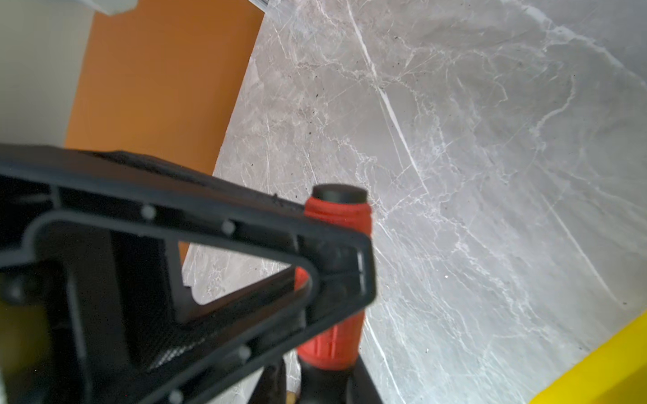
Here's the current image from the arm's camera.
Q1. I want to know how far the spot at pixel (565, 178) is from the camera. Report lengths in cm. Format: JSON
A1. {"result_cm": 19.3}

Q2. Please estimate how far the spot at pixel (281, 40) lies from the spot at pixel (207, 93). Report lengths in cm. Format: JSON
A2. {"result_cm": 23.0}

Q3. between the spot at pixel (579, 110) and the spot at pixel (282, 153) which is further from camera
Format: JSON
A3. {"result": "spot at pixel (282, 153)"}

Q4. depth from camera for the spot at pixel (207, 93)
Report lengths in cm. Format: JSON
A4. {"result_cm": 66.9}

Q5. The spot at pixel (440, 402) and the spot at pixel (281, 40): which is further from the camera? Format: JSON
A5. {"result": "spot at pixel (281, 40)"}

Q6. What is the Euclidean distance between the spot at pixel (282, 153) and the spot at pixel (414, 400)? Report lengths in cm. Format: JSON
A6. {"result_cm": 32.3}

Q7. What distance is the spot at pixel (414, 400) from the camera at? Report lengths in cm. Format: JSON
A7. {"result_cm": 22.9}

Q8. Distance between the spot at pixel (440, 402) and the spot at pixel (579, 110) please
Report lengths in cm. Format: JSON
A8. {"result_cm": 20.1}

